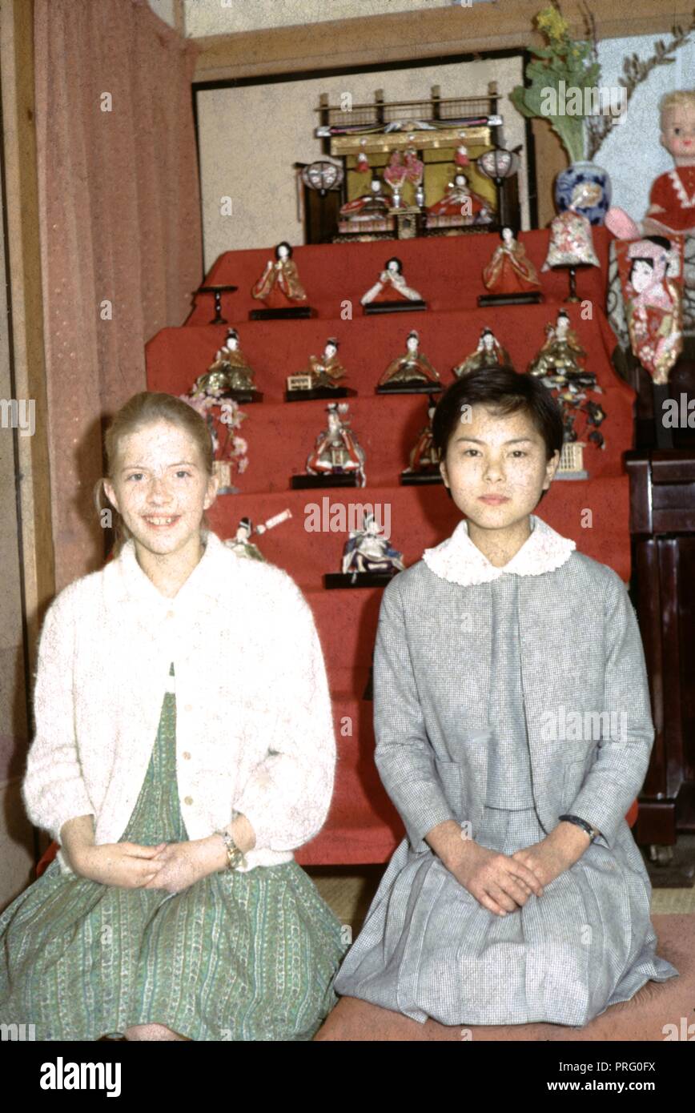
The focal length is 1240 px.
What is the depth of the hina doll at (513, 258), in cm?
387.9
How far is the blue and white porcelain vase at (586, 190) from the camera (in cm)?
414.5
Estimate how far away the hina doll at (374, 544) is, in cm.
317.2
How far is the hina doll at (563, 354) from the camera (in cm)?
348.4
